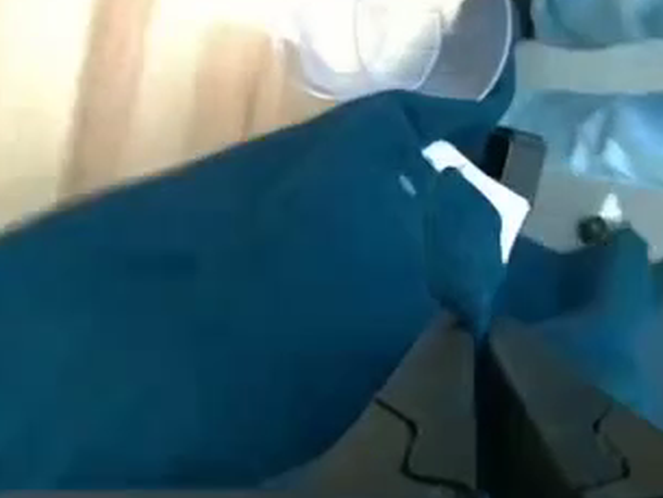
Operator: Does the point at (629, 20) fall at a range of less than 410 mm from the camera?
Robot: no
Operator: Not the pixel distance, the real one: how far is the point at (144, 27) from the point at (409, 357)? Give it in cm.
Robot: about 25.0 cm
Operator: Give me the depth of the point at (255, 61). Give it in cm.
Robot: about 32.2 cm
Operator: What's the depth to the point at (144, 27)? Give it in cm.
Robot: about 29.8 cm
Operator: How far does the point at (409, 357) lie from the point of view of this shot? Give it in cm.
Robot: about 8.8 cm
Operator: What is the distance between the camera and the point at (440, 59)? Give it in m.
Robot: about 0.339 m
